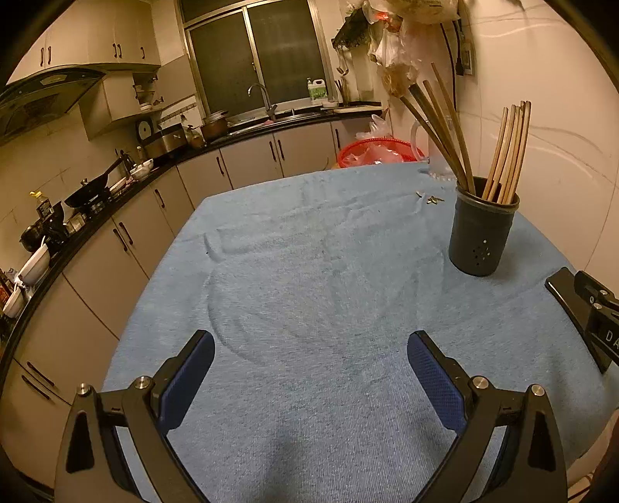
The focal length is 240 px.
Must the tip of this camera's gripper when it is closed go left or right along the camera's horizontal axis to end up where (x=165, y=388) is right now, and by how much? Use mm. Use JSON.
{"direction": "left", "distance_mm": 50}

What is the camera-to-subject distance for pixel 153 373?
0.678 ft

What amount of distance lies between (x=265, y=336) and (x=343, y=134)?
1.44m

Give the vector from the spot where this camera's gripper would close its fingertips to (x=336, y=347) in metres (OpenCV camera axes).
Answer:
(0.026, 0.041, 0.081)

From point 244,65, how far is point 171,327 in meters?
2.16

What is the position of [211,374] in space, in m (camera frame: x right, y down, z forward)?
(-0.096, 0.108, 0.204)

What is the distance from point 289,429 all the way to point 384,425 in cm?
7.5

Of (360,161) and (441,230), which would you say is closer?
(441,230)

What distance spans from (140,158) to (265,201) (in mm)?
1747

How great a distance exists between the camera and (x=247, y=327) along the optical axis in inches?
9.69

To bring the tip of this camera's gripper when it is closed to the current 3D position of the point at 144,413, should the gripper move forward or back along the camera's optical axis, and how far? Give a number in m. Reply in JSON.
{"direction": "back", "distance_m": 0.082}

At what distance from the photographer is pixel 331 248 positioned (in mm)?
329

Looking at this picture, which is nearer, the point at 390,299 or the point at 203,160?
the point at 390,299

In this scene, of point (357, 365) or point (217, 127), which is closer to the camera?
point (357, 365)

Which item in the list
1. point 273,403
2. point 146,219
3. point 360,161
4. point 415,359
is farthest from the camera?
point 146,219

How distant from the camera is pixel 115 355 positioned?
0.751ft

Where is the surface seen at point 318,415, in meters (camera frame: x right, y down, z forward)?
(0.007, 0.120, 0.163)

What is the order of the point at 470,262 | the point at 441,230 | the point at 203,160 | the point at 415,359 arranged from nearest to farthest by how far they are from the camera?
the point at 415,359 → the point at 470,262 → the point at 441,230 → the point at 203,160

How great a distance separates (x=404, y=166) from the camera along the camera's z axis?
54.6 cm

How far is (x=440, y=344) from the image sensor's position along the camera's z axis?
0.19 metres

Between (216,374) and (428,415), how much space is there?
19.6cm

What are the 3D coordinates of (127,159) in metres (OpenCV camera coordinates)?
(-1.358, -0.797, 1.259)

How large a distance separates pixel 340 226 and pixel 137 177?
1343 mm

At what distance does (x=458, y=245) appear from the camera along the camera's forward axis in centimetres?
24.5

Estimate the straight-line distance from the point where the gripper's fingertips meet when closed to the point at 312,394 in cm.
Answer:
8.7

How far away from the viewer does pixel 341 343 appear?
0.700ft

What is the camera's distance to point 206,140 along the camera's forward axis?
157.7 cm
